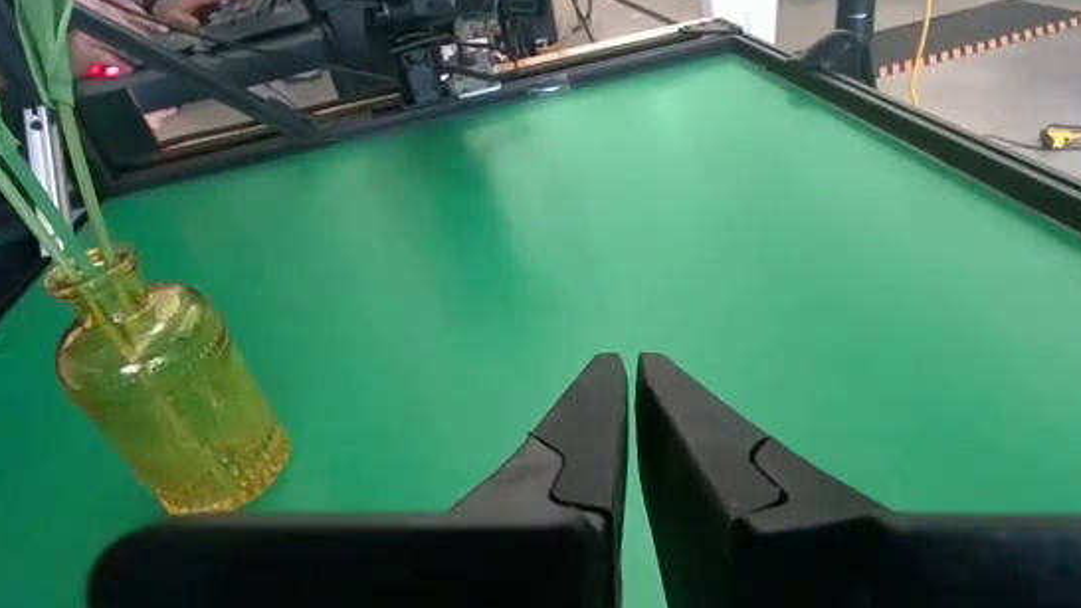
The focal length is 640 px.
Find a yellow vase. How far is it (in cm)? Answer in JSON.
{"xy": [151, 367], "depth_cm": 25.6}
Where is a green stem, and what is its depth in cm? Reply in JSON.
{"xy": [107, 248], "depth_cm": 25.4}
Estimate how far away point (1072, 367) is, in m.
0.291
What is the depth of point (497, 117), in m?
0.692
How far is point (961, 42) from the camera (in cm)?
294.6
